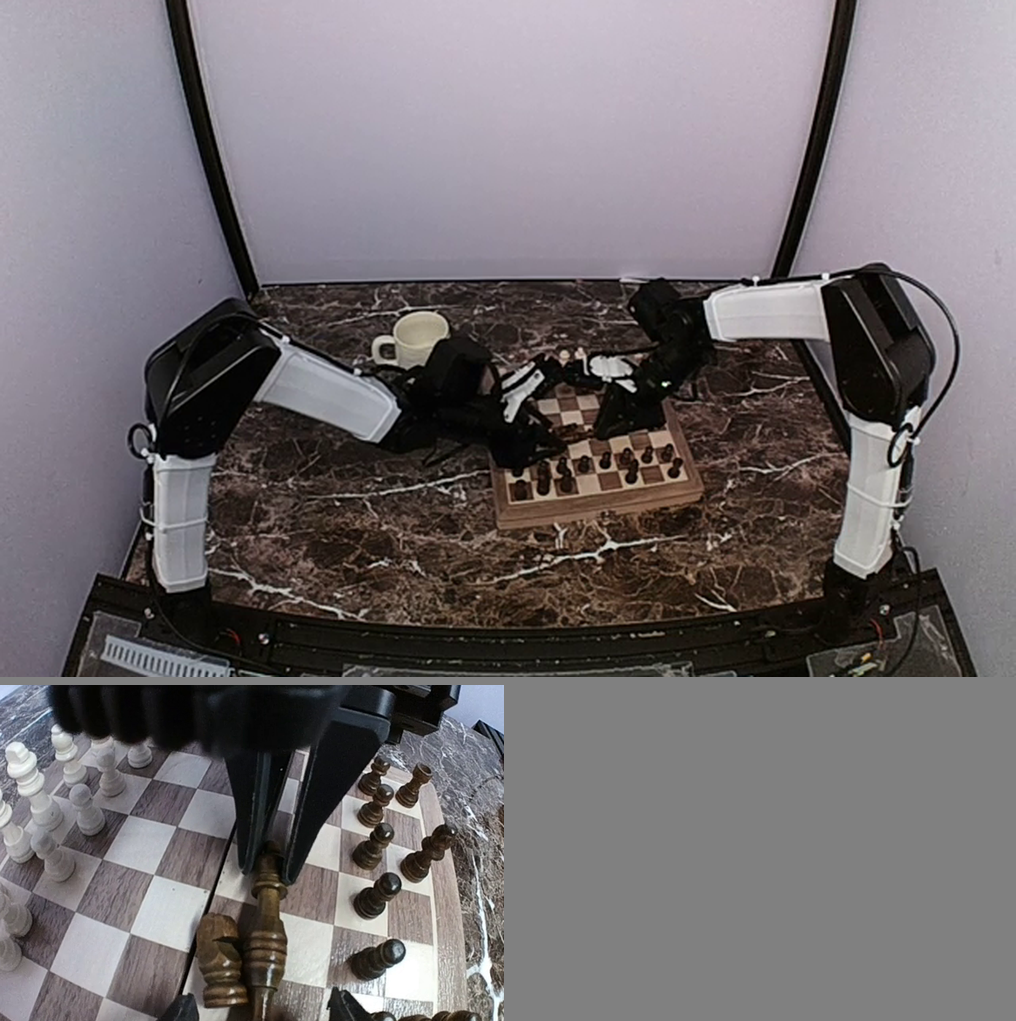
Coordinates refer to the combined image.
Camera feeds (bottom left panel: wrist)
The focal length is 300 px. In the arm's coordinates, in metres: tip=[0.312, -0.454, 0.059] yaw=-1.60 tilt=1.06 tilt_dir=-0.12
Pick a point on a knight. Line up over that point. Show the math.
Knight: at (221, 960)
Where the gripper would land: (260, 1009)
Offset right in the picture ≈ -0.016 m
Offset up in the picture ≈ 0.018 m
Picture right, in the arm's axes = (cos(yaw), sin(yaw)) = (cos(-1.60), sin(-1.60)) = (-0.029, -1.000)
Picture up, in the arm's axes = (-sin(yaw), cos(yaw)) = (1.000, -0.029)
Move = offset right * picture right + offset up * picture up = -0.016 * (-0.029, -1.000) + 0.018 * (1.000, -0.029) = (0.018, 0.015) m
New position = tip + move = (0.312, -0.454) + (0.018, 0.015) = (0.330, -0.439) m
Distance to move = sqrt(0.018^2 + 0.015^2) = 0.023 m
Already lined up (within 0.02 m)? 0.023 >= 0.02, so no
